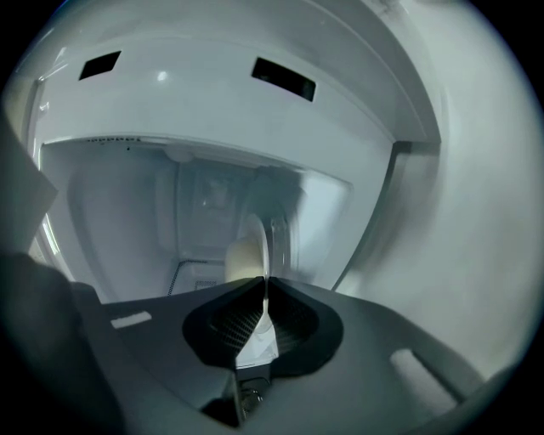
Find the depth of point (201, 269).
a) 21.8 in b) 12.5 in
b
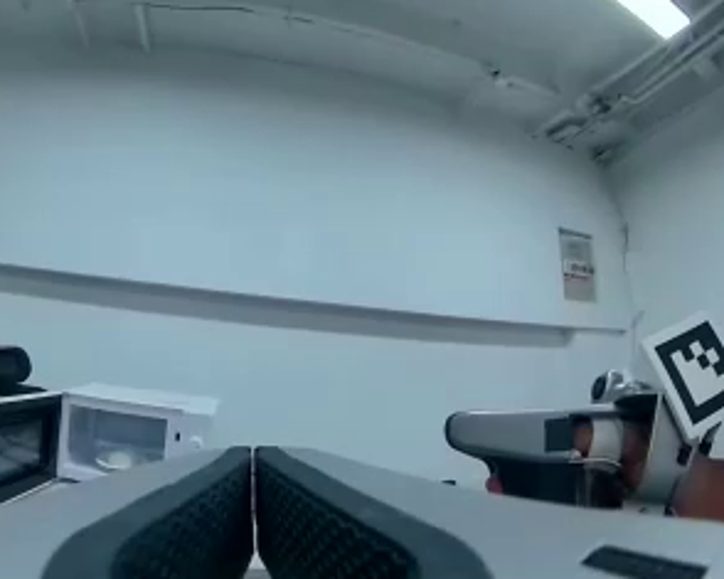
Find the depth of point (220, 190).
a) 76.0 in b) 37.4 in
a
